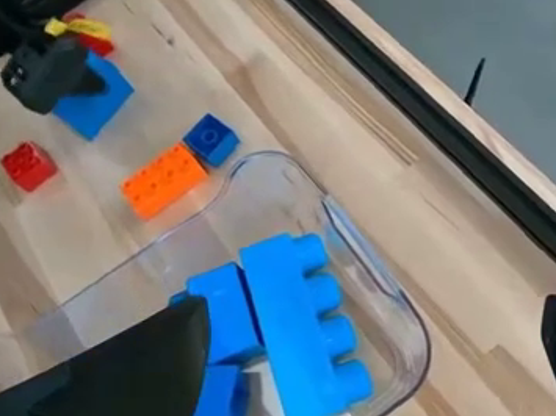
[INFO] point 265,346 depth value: 14 in
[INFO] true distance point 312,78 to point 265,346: 10 in
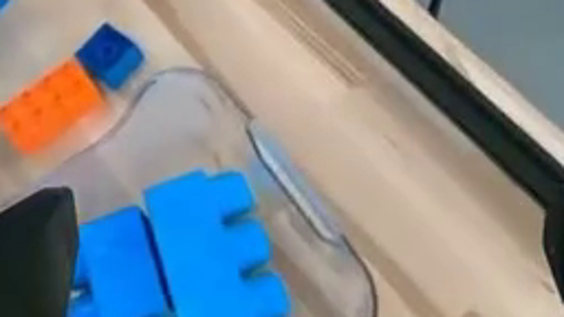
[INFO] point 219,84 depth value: 19 in
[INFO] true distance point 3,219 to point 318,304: 13 in
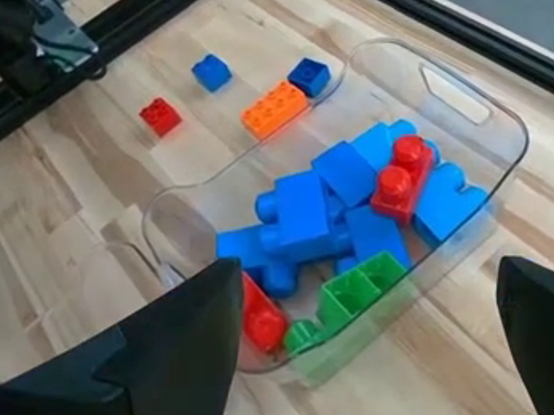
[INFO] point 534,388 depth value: 4 in
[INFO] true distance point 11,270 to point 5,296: 1 in
